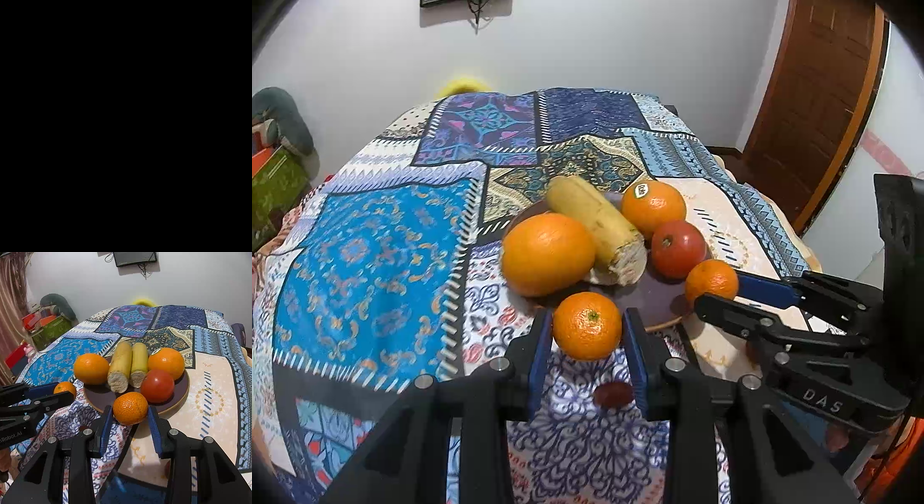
The camera's distance to the plate at (179, 399) comes out to 6.2 inches.
Checking the spot at (216, 418) against the spot at (192, 332), the one with less depth is the spot at (216, 418).
The camera's distance to the spot at (107, 287) comes out to 39.9 inches.
